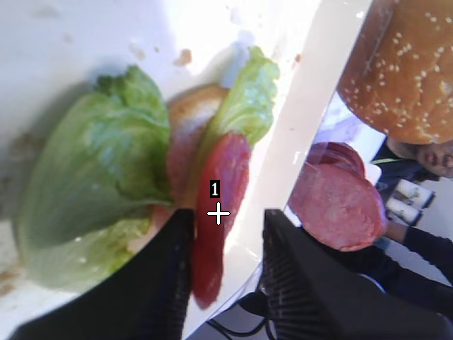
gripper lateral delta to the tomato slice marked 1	left by 0.4 cm
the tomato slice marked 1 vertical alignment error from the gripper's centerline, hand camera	up by 1.2 cm
